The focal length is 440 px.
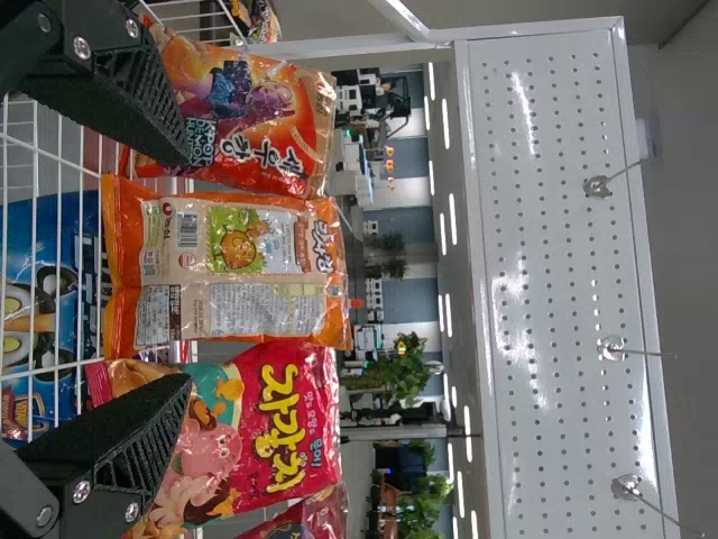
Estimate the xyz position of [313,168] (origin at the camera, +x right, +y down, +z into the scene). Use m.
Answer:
(-0.058, -0.113, 0.510)

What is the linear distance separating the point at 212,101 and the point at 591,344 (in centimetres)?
47.8

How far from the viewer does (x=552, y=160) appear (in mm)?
486

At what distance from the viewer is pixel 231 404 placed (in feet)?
1.31

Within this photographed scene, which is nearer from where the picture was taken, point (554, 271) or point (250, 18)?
point (554, 271)

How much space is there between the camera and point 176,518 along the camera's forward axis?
1.200ft

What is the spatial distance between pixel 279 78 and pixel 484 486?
19.85 inches

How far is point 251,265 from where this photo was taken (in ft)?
1.39

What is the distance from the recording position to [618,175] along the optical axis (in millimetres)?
479

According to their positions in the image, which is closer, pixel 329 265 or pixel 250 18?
pixel 329 265

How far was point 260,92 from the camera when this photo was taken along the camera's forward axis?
0.48 m

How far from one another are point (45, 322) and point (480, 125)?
50.7 centimetres

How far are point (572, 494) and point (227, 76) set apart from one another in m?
0.57

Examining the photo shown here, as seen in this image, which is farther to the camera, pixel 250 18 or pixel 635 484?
pixel 250 18

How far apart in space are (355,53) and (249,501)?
0.49 meters

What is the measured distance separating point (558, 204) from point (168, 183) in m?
0.43

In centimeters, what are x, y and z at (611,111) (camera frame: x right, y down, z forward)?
(27.4, -17.2, 48.5)

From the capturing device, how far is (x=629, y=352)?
0.44 meters

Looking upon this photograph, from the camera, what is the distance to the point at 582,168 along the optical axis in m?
0.48

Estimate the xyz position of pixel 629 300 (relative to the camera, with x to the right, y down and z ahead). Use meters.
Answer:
(0.288, 0.036, 0.475)

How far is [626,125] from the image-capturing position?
48.4cm
